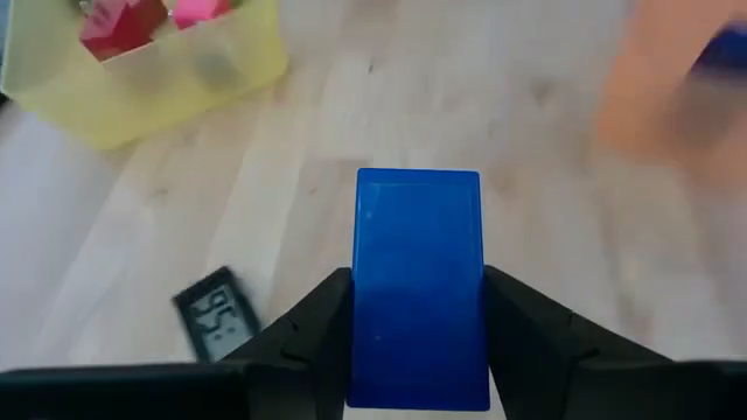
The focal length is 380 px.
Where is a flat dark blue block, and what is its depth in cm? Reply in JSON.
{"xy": [419, 280], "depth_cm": 9.9}
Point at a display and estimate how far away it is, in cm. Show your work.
Pixel: (218, 317)
Opposite edges: (187, 331), (248, 298)
Size in pixels = sqrt((248 - 187)^2 + (331 - 298)^2) = 69 px
Real size ≈ 3.5 cm
Distance from the camera = focal length * real size / size in pixels = 380 * 3.5 / 69 = 19.3 cm
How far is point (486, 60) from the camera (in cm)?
29.0
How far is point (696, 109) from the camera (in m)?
0.24
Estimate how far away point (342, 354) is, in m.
0.09
